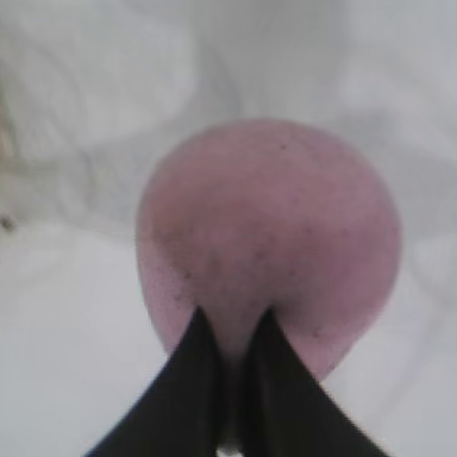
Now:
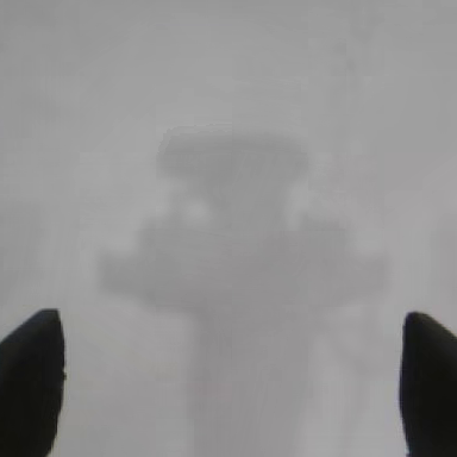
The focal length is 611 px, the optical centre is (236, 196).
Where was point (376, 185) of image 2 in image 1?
out of view
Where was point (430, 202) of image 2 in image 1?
out of view
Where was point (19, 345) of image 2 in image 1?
on the gripper
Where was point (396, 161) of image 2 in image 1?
out of view
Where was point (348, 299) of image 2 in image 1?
out of view
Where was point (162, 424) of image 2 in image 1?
out of view
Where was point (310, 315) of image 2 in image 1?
out of view
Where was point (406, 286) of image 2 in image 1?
out of view
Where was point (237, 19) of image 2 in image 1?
out of view
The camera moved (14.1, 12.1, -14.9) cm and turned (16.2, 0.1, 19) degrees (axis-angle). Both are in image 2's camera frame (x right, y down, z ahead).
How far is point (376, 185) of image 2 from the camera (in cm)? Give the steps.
Same point in image 1: out of view, so can't triangulate
Depth ≈ 37.7 cm
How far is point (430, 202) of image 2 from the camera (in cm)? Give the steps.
Same point in image 1: out of view, so can't triangulate
Depth ≈ 37.8 cm
